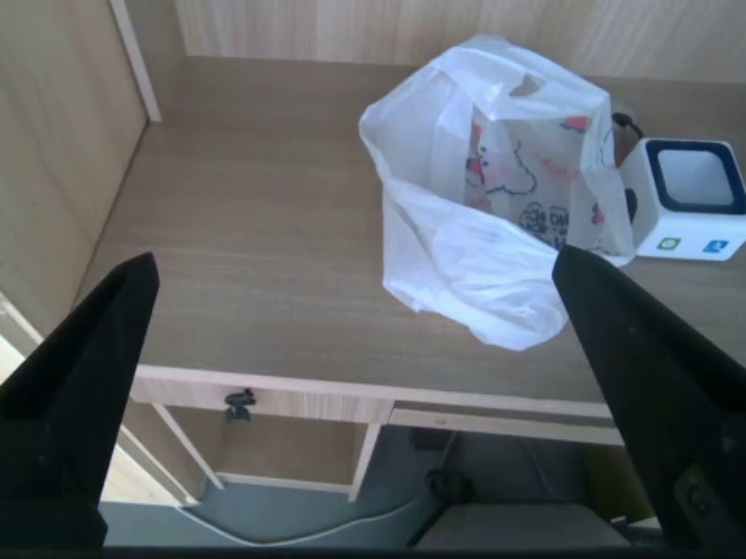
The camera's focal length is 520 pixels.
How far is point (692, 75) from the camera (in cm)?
65.7
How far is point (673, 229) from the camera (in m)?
0.482
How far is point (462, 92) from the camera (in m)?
0.553
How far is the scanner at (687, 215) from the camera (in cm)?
52.4
